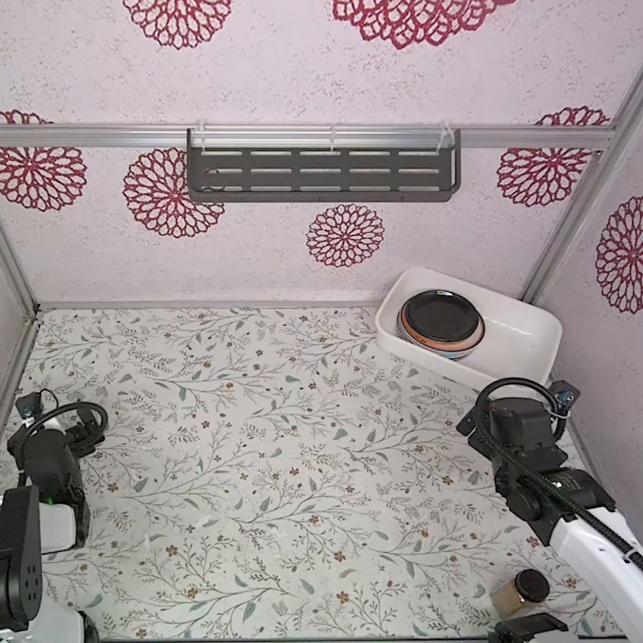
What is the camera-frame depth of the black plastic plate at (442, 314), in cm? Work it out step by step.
Actual span ≈ 15.8 cm
Edges: (405, 306), (479, 322)
Apparent span = √((479 − 405)² + (322 − 306)²) = 76 px
Focal length ≈ 520 px
Distance = focal length × actual span / apparent span = 520 × 15.8 / 76 = 108.1 cm
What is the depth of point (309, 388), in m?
1.097
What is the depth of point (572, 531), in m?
0.531
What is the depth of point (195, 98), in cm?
91.7
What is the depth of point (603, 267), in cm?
103.3
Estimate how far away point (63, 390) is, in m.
1.094
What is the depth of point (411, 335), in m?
1.113
